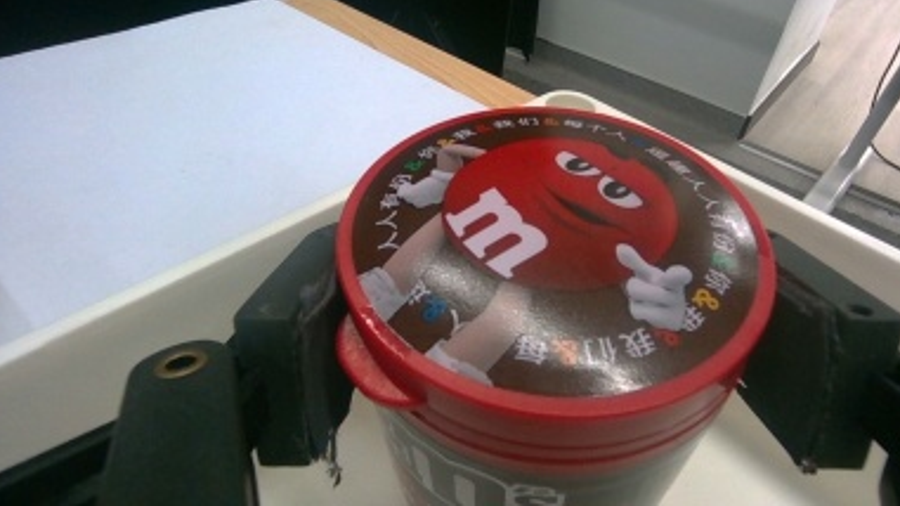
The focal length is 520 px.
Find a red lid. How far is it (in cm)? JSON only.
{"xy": [549, 282], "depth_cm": 5.8}
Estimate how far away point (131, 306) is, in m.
0.096
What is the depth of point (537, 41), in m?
1.765
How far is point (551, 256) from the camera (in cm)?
6.0
